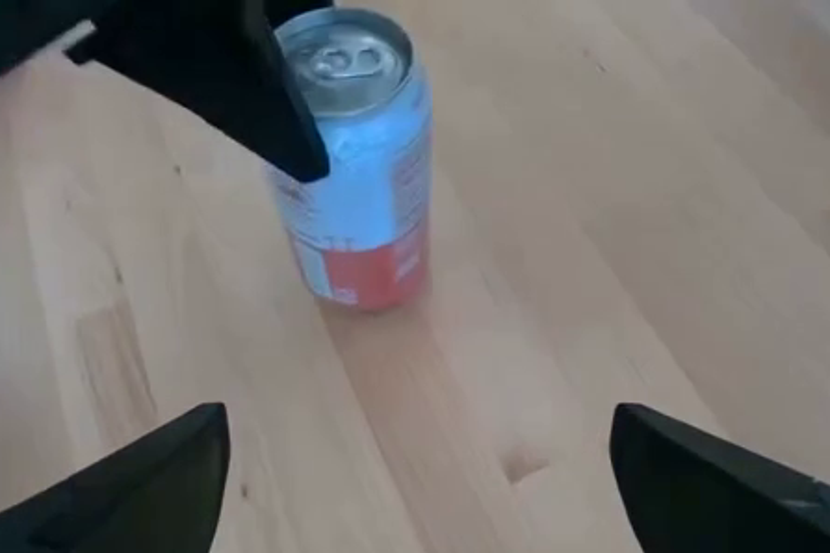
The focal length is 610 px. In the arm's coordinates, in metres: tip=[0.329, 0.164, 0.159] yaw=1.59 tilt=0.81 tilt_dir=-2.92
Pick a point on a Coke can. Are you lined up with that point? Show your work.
Coke can: pixel (355, 214)
Going straight down, the gripper lands at: (475, 537)
Offset right in the picture ~ -0.033 m
Offset up in the picture ~ 0.105 m
Picture right, in the arm's axes = (cos(yaw), sin(yaw)) = (cos(1.59), sin(1.59)) = (-0.019, 1.000)
Picture up, in the arm's axes = (-sin(yaw), cos(yaw)) = (-1.000, -0.019)
Move = offset right * picture right + offset up * picture up = -0.033 * (-0.019, 1.000) + 0.105 * (-1.000, -0.019) = (-0.104, -0.035) m
Target = tip + move = (0.329, 0.164) + (-0.104, -0.035) = (0.225, 0.129) m
Distance to move = sqrt((-0.104)**2 + (-0.035)**2) = 0.110 m
Lined up (within 0.02 m)? 0.110 >= 0.02, so no
